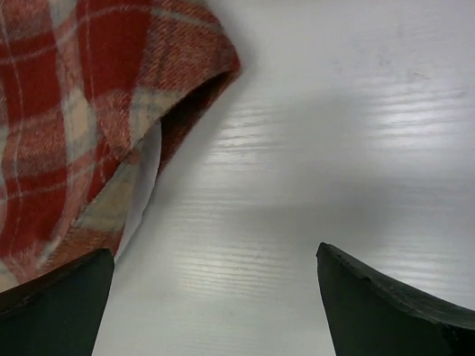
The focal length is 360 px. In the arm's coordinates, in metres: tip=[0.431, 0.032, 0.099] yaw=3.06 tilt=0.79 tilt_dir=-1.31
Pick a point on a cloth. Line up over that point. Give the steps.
Cloth: at (55, 78)
Where the gripper would land: (254, 224)
Error right in the picture ≈ -0.112 m
Error up in the picture ≈ 0.086 m
Picture right, in the arm's axes = (cos(yaw), sin(yaw)) = (cos(3.06), sin(3.06)) = (-0.997, 0.082)
Picture up, in the arm's axes = (-sin(yaw), cos(yaw)) = (-0.082, -0.997)
Move = error right × picture right + error up × picture up = -0.112 × (-0.997, 0.082) + 0.086 × (-0.082, -0.997) = (0.105, -0.095) m
Goal = tip + move = (0.431, 0.032) + (0.105, -0.095) = (0.536, -0.063) m
Distance to move = √(0.105² + (-0.095)²) = 0.142 m
Lined up before moving (within 0.02 m)? 0.142 ≥ 0.02, so no
